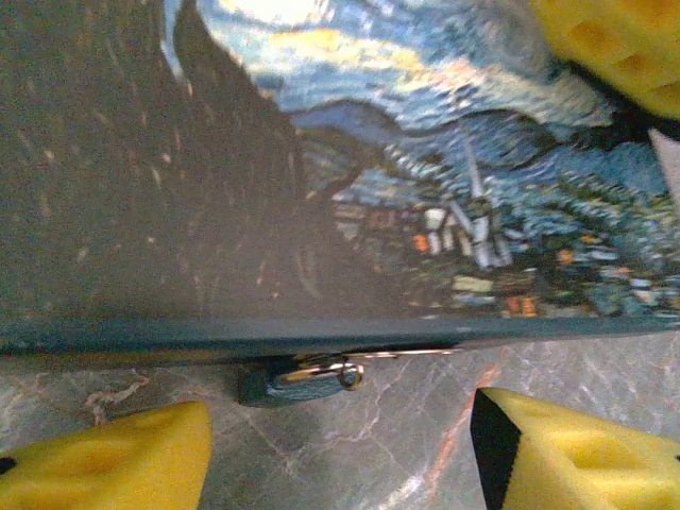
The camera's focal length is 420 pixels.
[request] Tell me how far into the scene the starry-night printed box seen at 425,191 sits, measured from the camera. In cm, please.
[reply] 7.1 centimetres
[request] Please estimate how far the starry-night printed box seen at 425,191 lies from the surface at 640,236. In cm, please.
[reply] 6.1 centimetres
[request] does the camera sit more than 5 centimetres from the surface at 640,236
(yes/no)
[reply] yes
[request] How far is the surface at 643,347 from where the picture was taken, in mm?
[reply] 212 millimetres
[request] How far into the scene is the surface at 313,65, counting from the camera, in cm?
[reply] 6.7 centimetres
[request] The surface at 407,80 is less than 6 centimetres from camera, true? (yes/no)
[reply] no
